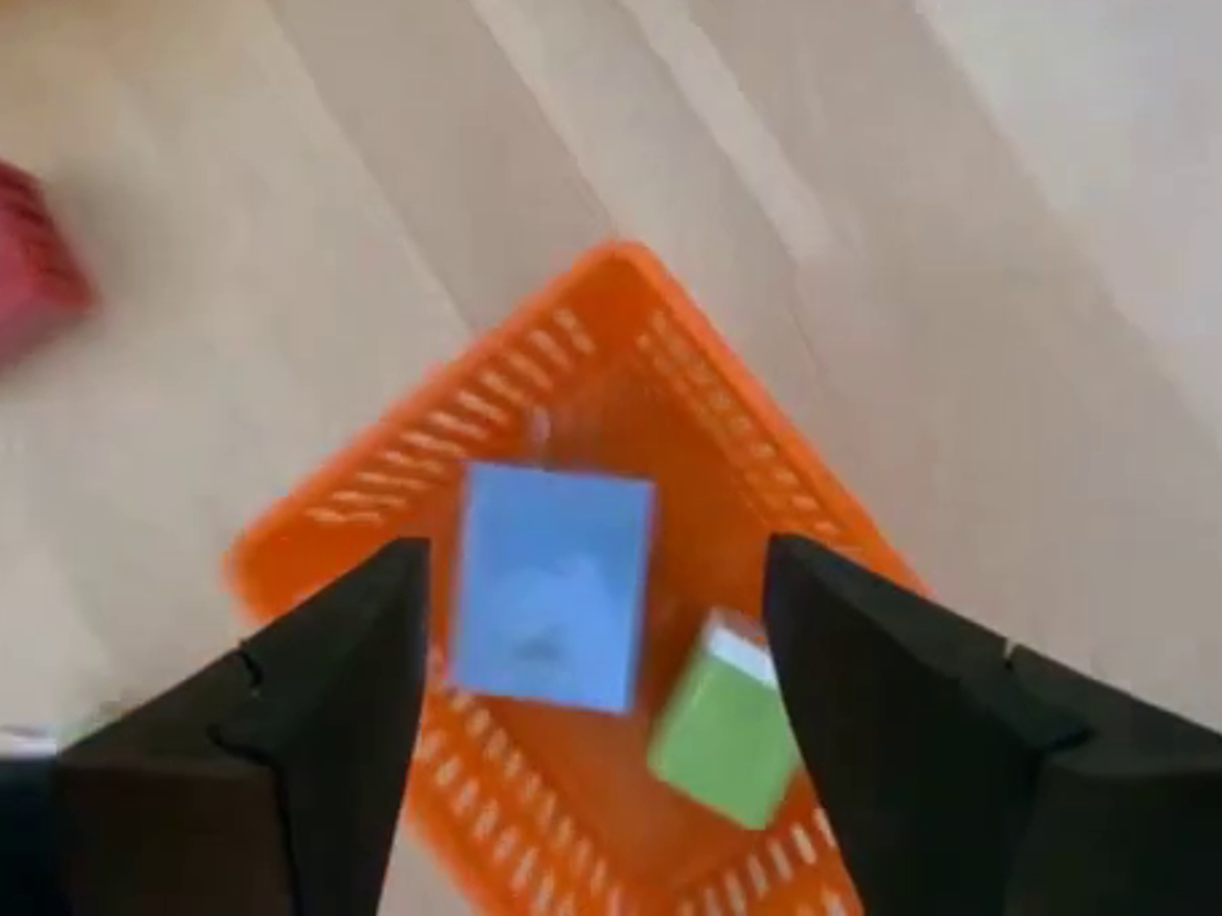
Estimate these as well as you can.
narrower than 2 centimeters, the light blue block near [557, 525]?
A: Yes
B: No
=> B
Please compare the basket near [602, 382] and the green block near [723, 750] and say which is nearer to the camera.
A: the green block
B: the basket
=> A
